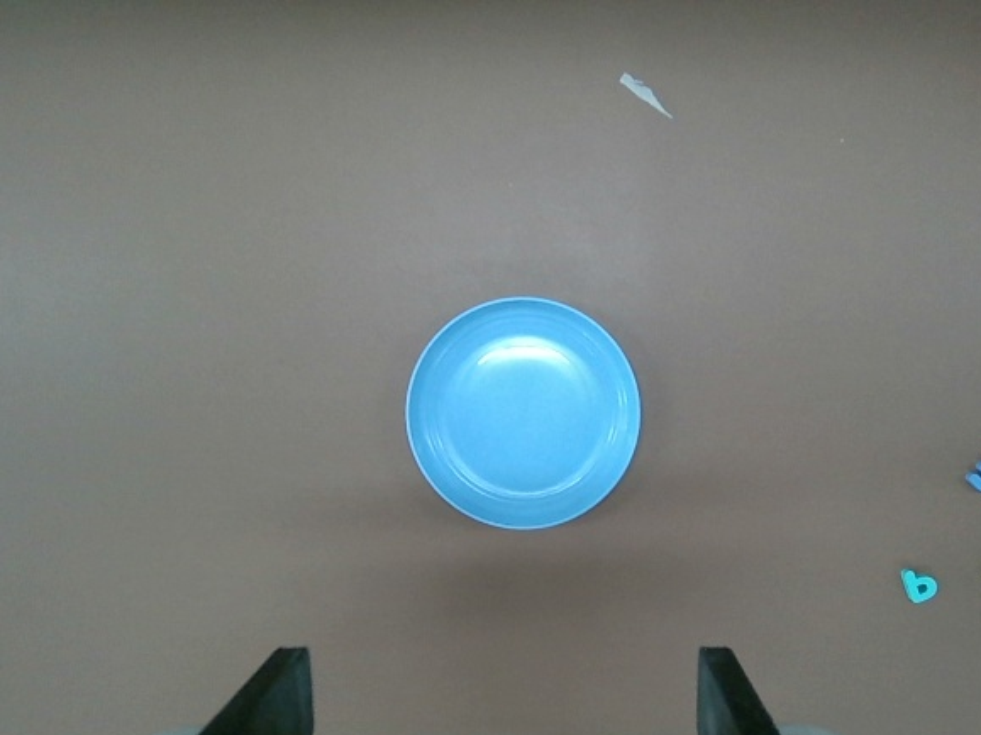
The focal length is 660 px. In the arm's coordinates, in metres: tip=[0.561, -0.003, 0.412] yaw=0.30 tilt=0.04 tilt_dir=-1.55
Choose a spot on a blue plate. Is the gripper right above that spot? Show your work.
Blue plate: pixel (520, 397)
Going straight down, the gripper lands at: (541, 426)
Offset right in the image ≈ -0.016 m
Offset up in the image ≈ 0.026 m
Image right, in the arm's axes = (cos(yaw), sin(yaw)) = (cos(0.30), sin(0.30)) = (0.955, 0.296)
Image up, in the arm's axes = (-sin(yaw), cos(yaw)) = (-0.296, 0.955)
Move = offset right × image right + offset up × image up = -0.016 × (0.955, 0.296) + 0.026 × (-0.296, 0.955) = (-0.023, 0.020) m
Goal = tip + move = (0.561, -0.003) + (-0.023, 0.020) = (0.538, 0.017) m
Length of the move = √((-0.023)² + 0.020²) = 0.030 m
Lined up (within 0.02 m)? 0.030 ≥ 0.02, so no
